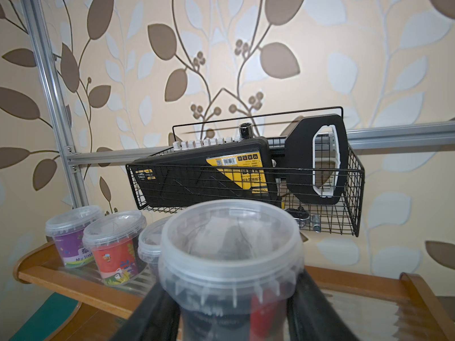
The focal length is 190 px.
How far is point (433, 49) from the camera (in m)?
0.285
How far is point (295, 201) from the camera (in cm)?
31.1
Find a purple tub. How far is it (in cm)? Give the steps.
Location: (72, 251)
Opposite edges: (69, 211), (90, 262)
Apparent span = sqrt((90 - 69)**2 + (262 - 211)**2) = 55 px
Physical span ~ 8.3 cm
Depth = focal length * physical span / apparent span = 190 * 8.3 / 55 = 28.7 cm
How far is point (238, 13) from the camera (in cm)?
37.7
